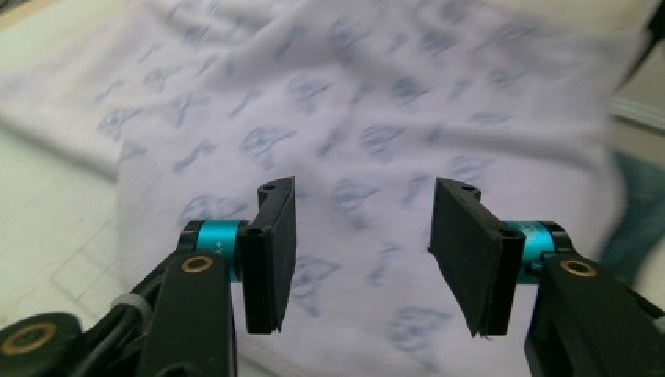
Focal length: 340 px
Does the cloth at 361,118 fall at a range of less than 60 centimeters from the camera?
yes
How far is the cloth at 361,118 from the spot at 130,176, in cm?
approximately 16.1 centimeters
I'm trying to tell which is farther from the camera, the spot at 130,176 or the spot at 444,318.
the spot at 130,176
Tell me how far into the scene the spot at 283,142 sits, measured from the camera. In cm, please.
approximately 23.5 centimeters
